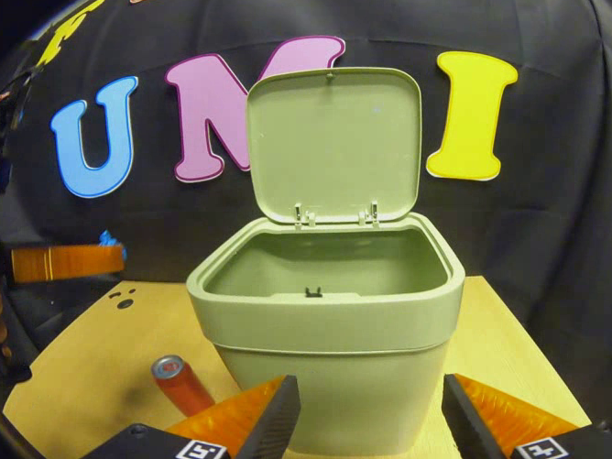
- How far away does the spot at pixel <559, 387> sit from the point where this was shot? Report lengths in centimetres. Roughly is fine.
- Estimated at 27 centimetres.
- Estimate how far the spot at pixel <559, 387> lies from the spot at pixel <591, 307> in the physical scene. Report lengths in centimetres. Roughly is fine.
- About 34 centimetres apart.
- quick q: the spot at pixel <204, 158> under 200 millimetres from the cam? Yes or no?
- No
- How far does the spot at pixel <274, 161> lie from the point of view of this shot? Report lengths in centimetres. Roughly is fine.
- Its depth is about 33 centimetres.
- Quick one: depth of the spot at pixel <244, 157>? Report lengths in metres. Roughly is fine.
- Maybe 0.54 metres.
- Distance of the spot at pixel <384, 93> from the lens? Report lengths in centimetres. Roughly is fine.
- I'd estimate 28 centimetres.
